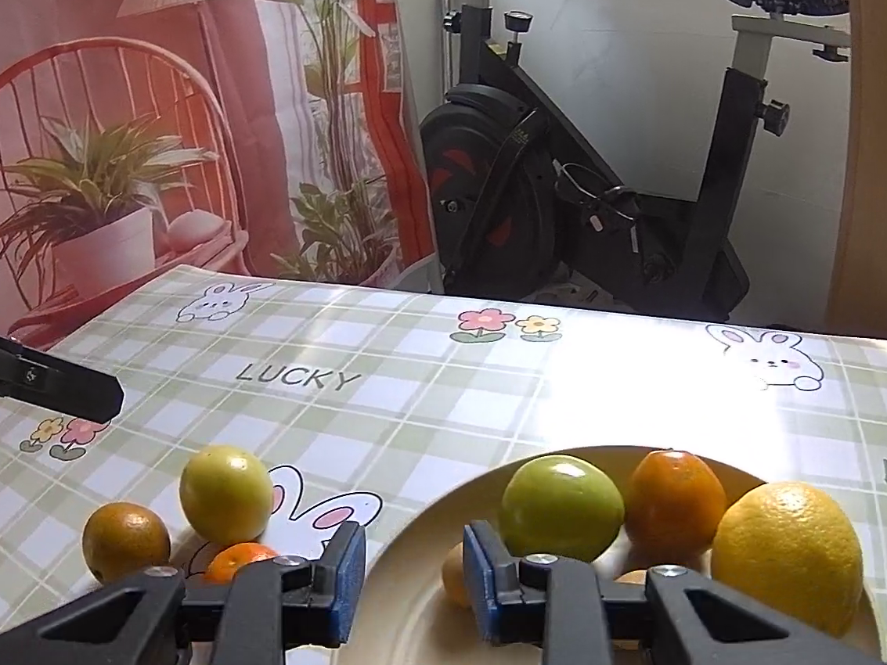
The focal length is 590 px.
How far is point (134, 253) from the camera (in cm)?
67.0
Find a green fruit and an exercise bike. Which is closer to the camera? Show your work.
Green fruit: pixel (562, 508), depth: about 20.2 cm
Exercise bike: pixel (528, 200), depth: about 108.7 cm
Comparison: 20.2 < 108.7
Closer to the camera: green fruit
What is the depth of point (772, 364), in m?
0.31
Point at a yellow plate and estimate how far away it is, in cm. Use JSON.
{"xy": [405, 631], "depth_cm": 20.5}
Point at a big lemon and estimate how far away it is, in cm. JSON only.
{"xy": [784, 546], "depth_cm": 15.1}
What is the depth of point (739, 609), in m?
0.07
